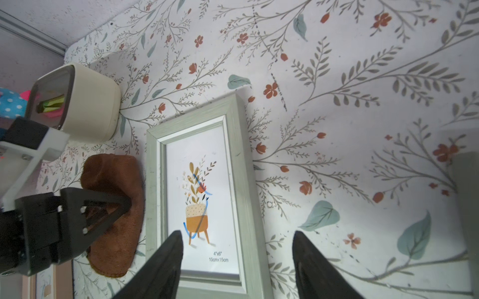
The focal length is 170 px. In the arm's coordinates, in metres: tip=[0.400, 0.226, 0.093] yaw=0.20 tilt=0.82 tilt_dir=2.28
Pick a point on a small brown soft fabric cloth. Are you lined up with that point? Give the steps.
Small brown soft fabric cloth: at (110, 175)
Going straight down, the gripper lands at: (275, 220)
Error right in the picture ≈ -0.224 m
Error up in the picture ≈ 0.042 m
Picture right, in the arm's axes = (cos(yaw), sin(yaw)) = (cos(0.20), sin(0.20)) = (0.980, 0.199)
Picture up, in the arm's axes = (-sin(yaw), cos(yaw)) = (-0.199, 0.980)
Move = error right × picture right + error up × picture up = -0.224 × (0.980, 0.199) + 0.042 × (-0.199, 0.980) = (-0.228, -0.003) m
Target = tip + move = (0.400, 0.226) + (-0.228, -0.003) = (0.172, 0.223) m
Distance to move = √((-0.228)² + (-0.003)²) = 0.228 m
Lined up (within 0.02 m)? 0.228 ≥ 0.02, so no
